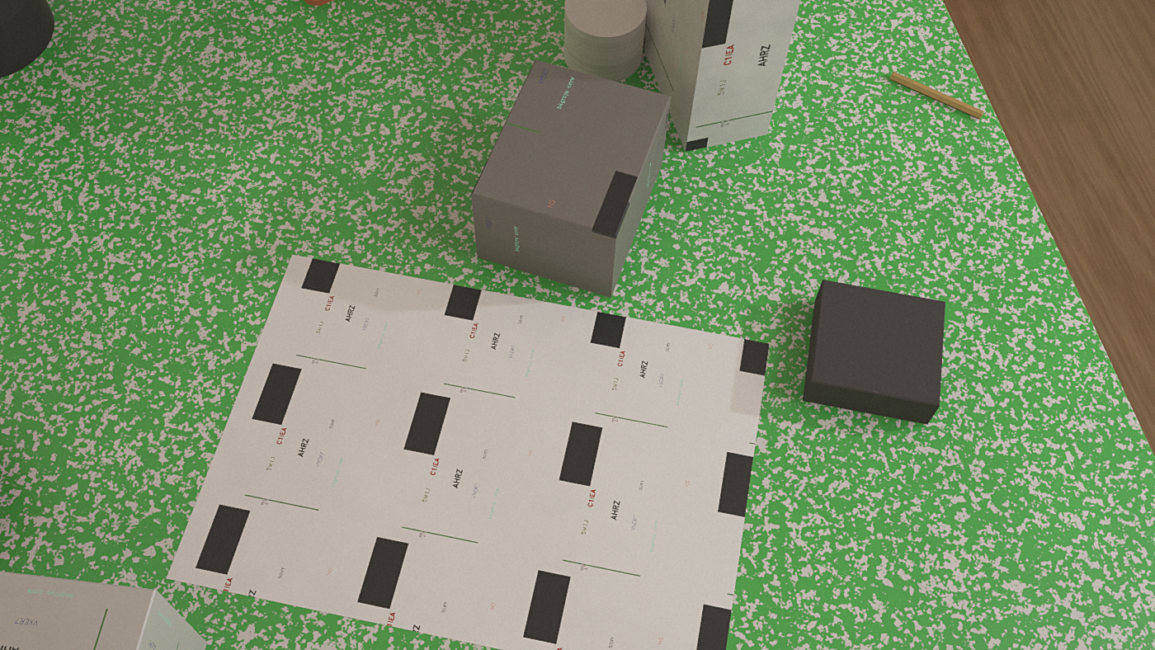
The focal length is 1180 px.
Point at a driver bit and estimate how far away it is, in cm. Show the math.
Pixel: (936, 95)
Edges: (891, 75), (981, 115)
Size in pixels = sqrt((981 - 891)^2 + (115 - 75)^2) = 98 px
True size: about 6.5 cm
Distance from the camera = focal length * true size / size in pixels = 1180 * 6.5 / 98 = 78.3 cm
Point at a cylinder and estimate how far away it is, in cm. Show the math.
Pixel: (605, 36)
Edges: (564, 40), (643, 40)
Size in pixels = 643 - 564 = 79 px
True size: about 5.2 cm
Distance from the camera = focal length * true size / size in pixels = 1180 * 5.2 / 79 = 77.7 cm
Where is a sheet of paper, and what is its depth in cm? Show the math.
Pixel: (483, 467)
Edges: (228, 420), (744, 517)
Size in pixels = sqrt((744 - 228)^2 + (517 - 420)^2) = 525 px
True size: about 29.7 cm
Distance from the camera = focal length * true size / size in pixels = 1180 * 29.7 / 525 = 66.8 cm
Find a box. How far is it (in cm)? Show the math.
Pixel: (875, 352)
Edges: (810, 340), (941, 364)
Size in pixels = sqrt((941 - 810)^2 + (364 - 340)^2) = 133 px
True size: about 7.5 cm
Distance from the camera = focal length * true size / size in pixels = 1180 * 7.5 / 133 = 66.5 cm
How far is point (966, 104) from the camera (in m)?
0.796
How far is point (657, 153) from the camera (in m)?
0.731
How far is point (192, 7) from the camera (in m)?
0.833
